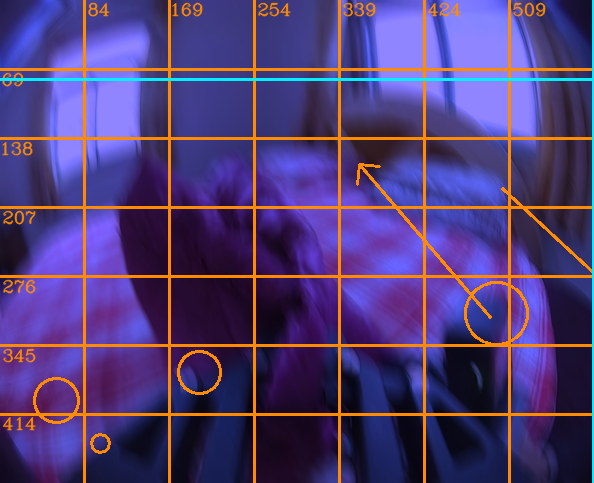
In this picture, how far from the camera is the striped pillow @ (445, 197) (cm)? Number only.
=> 65.3
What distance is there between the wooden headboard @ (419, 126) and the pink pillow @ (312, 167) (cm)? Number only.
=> 59.6
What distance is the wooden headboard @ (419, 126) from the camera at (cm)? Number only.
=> 87.6
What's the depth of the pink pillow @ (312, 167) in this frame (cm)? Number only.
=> 106.9
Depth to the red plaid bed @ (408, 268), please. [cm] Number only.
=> 44.0
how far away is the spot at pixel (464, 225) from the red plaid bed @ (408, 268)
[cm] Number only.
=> 34.1
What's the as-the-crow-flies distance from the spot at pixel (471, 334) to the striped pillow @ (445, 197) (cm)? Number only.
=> 75.4
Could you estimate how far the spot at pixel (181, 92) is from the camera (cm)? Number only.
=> 150.0
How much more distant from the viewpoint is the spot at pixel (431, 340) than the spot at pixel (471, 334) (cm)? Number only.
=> 19.7
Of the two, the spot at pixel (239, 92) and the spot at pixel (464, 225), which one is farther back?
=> spot at pixel (239, 92)
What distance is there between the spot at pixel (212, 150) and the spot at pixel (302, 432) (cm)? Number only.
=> 230.5
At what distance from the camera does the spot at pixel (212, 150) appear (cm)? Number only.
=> 192.8
